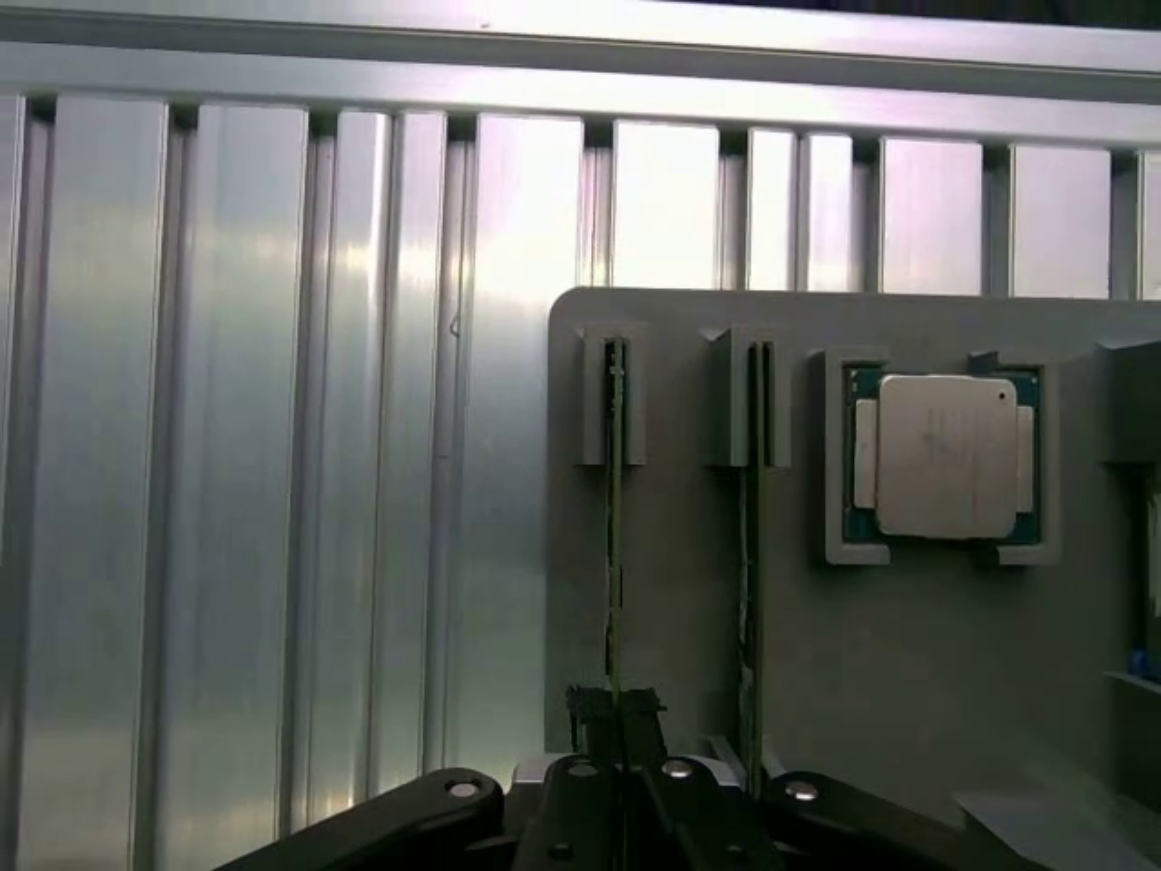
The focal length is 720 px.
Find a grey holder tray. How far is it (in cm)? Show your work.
Location: (682, 599)
Endpoints: (549, 548), (1139, 561)
Span in the image = √((1139 - 549)² + (561 - 548)²) = 590 px
Actual span ≈ 16.9 cm
Depth = focal length · actual span / span in the image = 720 · 16.9 / 590 = 20.6 cm
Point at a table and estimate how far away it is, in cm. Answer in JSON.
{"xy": [274, 543], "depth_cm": 20.0}
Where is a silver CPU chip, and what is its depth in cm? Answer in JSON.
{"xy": [947, 454], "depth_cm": 18.7}
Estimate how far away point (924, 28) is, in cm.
21.3
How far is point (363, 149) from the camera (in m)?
0.205
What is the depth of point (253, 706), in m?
0.198
